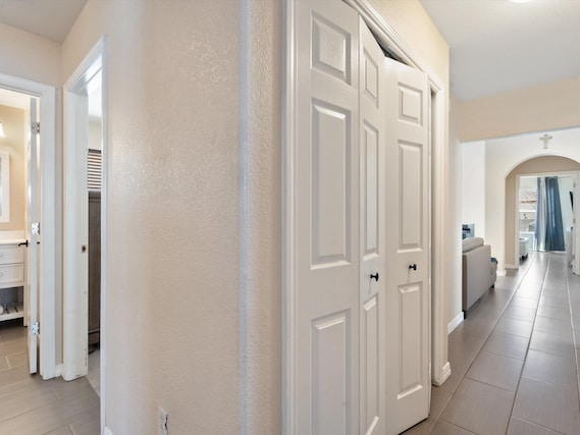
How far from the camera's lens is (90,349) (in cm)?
266

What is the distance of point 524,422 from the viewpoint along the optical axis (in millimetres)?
1785

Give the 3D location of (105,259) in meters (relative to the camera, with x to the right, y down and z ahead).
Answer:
(-0.97, 0.22, 1.55)

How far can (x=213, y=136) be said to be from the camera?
93 cm

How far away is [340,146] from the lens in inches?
44.4

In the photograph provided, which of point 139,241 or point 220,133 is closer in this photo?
point 220,133

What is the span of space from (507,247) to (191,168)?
8.14 metres

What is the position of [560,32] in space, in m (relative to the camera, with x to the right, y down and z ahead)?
(1.97, -1.35, 2.21)

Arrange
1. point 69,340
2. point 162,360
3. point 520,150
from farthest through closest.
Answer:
point 520,150 > point 69,340 > point 162,360

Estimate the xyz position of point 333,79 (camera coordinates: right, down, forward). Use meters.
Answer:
(0.16, -0.50, 1.08)

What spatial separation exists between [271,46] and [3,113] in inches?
159

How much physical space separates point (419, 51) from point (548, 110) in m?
2.09

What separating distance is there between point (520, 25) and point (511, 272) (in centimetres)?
584

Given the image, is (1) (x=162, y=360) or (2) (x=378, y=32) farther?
(2) (x=378, y=32)

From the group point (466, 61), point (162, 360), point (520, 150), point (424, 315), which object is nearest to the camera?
point (162, 360)

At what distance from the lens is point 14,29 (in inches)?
79.4

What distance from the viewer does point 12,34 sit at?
2.02 metres

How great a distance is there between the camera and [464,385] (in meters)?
2.18

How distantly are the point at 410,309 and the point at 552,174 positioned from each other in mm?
7417

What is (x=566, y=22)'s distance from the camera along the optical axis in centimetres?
211

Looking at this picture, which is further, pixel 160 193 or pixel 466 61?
pixel 466 61

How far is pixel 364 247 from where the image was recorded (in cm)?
130

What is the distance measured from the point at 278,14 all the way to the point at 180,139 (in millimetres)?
516
